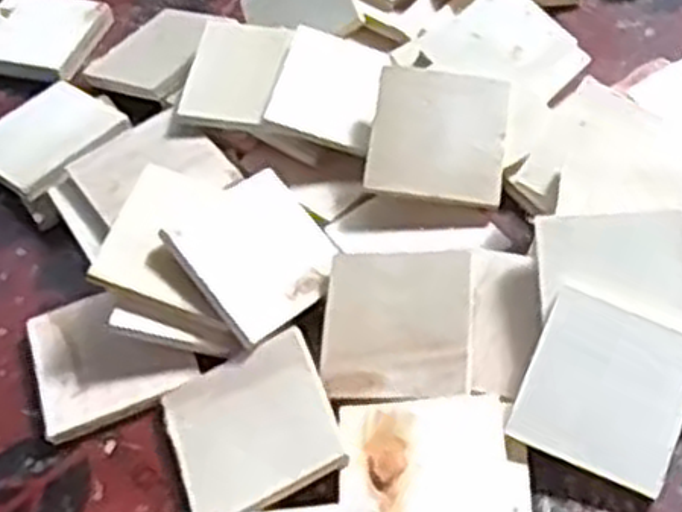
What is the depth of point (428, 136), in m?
0.710
